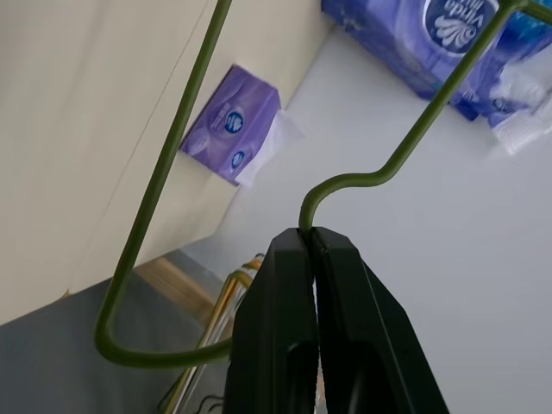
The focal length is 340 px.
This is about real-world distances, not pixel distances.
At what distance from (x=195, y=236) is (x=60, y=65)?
1.538 feet

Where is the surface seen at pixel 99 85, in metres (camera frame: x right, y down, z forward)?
(-0.118, -0.083, 0.229)

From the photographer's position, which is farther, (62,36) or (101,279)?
(101,279)

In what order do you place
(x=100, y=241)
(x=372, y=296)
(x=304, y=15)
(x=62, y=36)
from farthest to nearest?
(x=304, y=15) → (x=100, y=241) → (x=62, y=36) → (x=372, y=296)

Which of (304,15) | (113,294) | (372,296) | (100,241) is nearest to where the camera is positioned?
(372,296)

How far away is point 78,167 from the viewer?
256mm

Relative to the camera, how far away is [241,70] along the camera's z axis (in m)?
0.379

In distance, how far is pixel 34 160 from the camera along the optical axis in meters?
0.218

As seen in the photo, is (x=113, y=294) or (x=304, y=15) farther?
(x=304, y=15)

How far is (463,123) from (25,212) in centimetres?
64.0

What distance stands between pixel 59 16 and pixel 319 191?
180mm

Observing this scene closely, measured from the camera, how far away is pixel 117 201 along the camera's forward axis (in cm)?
33.3

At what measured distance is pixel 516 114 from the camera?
551 mm

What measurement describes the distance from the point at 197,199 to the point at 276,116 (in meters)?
0.193

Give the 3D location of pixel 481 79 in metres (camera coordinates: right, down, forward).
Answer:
(0.346, -0.211, 0.559)

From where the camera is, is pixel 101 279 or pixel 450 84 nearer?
pixel 450 84

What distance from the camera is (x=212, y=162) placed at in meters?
0.370

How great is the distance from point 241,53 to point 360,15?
0.198 meters

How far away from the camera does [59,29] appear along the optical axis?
183 mm

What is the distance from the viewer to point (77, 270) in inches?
13.38

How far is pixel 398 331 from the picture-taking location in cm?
6.2

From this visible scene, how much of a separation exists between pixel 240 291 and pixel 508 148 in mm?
493

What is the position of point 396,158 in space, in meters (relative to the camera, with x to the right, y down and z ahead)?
(0.038, -0.015, 0.105)
